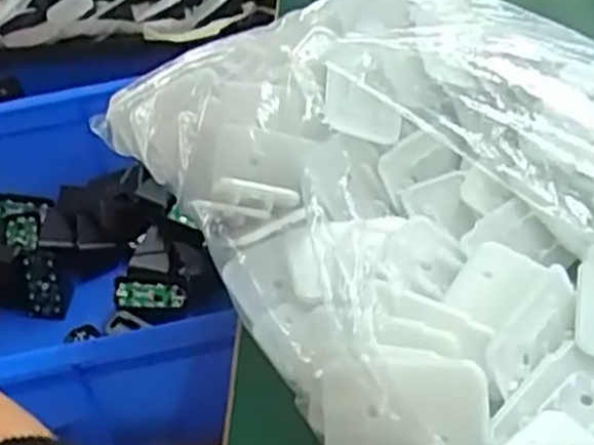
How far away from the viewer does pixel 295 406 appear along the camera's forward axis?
0.359 m

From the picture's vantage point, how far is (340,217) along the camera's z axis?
41.8 cm

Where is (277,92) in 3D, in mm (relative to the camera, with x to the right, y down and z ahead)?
(-10, -67, 425)

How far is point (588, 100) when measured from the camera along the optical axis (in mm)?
407

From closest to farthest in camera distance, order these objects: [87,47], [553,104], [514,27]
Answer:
[553,104], [514,27], [87,47]

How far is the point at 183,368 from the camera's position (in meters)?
0.574

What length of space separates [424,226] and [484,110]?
6.7 centimetres

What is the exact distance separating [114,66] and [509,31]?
1.993 feet

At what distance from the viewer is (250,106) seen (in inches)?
16.83

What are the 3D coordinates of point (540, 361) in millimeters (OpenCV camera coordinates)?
(102, 58, 343)

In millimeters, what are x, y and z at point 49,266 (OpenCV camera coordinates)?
(-230, 41, 761)

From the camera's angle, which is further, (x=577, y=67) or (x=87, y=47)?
(x=87, y=47)

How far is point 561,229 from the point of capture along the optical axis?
1.289 ft

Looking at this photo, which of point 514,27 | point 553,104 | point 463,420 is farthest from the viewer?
point 514,27

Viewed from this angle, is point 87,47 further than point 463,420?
Yes

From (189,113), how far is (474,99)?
152 millimetres

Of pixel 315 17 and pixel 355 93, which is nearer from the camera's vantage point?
pixel 355 93

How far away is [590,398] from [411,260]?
0.339 feet

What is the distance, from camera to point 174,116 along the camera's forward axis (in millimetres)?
456

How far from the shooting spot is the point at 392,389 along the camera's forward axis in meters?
0.326

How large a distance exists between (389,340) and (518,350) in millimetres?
53

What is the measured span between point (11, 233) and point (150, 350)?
30.9cm

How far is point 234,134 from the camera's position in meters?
0.430
